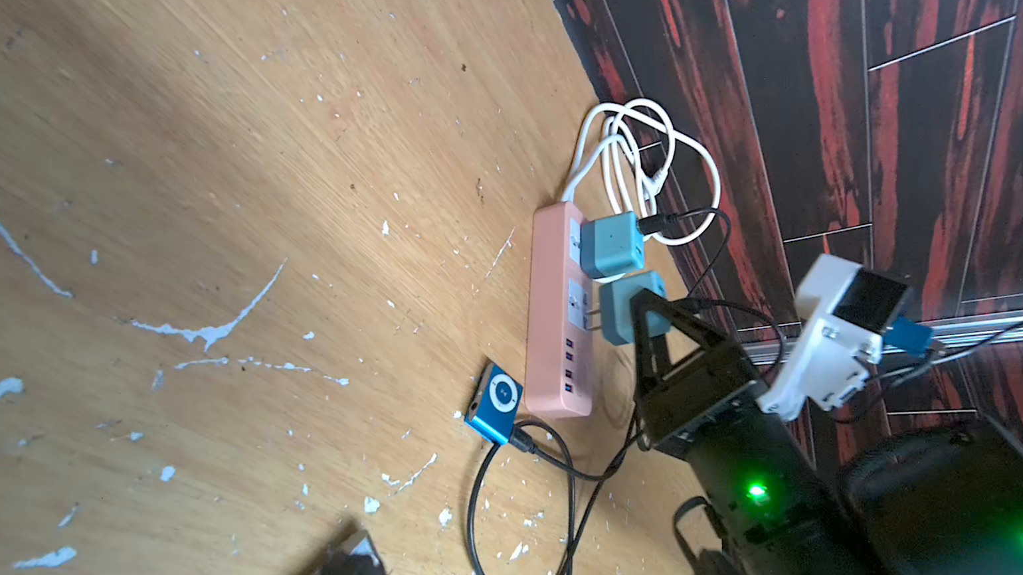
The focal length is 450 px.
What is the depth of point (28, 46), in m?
0.136
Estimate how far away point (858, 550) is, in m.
0.190
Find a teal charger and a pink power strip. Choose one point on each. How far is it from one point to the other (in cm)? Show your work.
Teal charger: pixel (614, 253), depth ≈ 33.4 cm
Pink power strip: pixel (556, 383), depth ≈ 30.6 cm
Difference in the image plane ≈ 9.8 cm
Depth difference = 33.4 - 30.6 = 2.8 cm
Straight-line distance = √(difference in the image plane² + depth difference²) = √(9.8² + 2.8²) = 10.2 cm
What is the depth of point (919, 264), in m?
0.671
